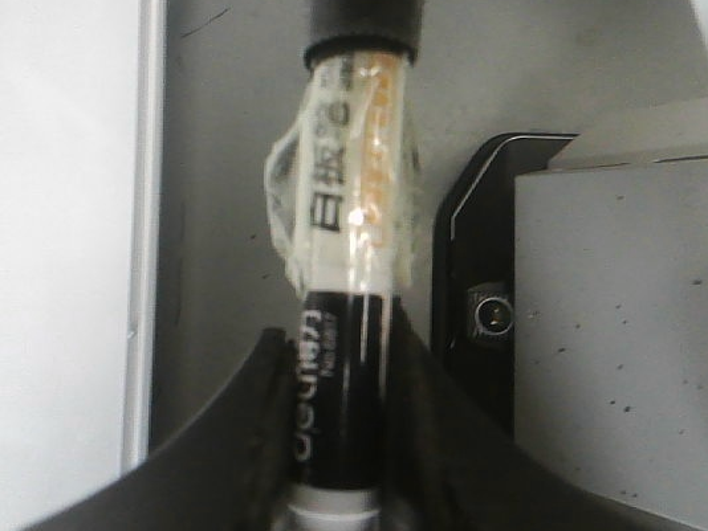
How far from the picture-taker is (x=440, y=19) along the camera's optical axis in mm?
1047

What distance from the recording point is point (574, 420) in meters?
0.699

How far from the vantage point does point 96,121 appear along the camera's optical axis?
34.6 cm

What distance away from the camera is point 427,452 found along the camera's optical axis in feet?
0.261

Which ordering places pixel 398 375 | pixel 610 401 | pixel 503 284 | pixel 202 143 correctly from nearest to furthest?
pixel 398 375
pixel 610 401
pixel 503 284
pixel 202 143

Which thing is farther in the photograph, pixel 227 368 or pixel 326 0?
pixel 227 368

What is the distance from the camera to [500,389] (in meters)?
0.886

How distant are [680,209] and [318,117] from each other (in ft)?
1.738

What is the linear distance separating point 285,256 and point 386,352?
0.077 ft

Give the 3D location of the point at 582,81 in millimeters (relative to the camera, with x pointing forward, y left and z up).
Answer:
(1044, -367, 297)

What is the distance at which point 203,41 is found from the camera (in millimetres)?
1041

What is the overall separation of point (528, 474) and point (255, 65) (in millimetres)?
1043

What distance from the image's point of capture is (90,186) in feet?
1.130

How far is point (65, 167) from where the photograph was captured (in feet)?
1.087

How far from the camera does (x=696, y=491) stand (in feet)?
1.749

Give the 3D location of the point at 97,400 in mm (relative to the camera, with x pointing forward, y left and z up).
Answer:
(353, 138, -72)

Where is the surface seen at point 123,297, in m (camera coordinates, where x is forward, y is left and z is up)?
(0.366, 0.129, -0.018)

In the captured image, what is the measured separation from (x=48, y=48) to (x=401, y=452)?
1.017 ft

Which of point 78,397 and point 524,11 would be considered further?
point 524,11

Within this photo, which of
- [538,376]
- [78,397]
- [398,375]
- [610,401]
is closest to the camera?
[398,375]

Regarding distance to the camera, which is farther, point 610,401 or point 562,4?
point 562,4

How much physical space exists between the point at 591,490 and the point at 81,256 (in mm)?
551

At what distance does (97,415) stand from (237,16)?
848 mm
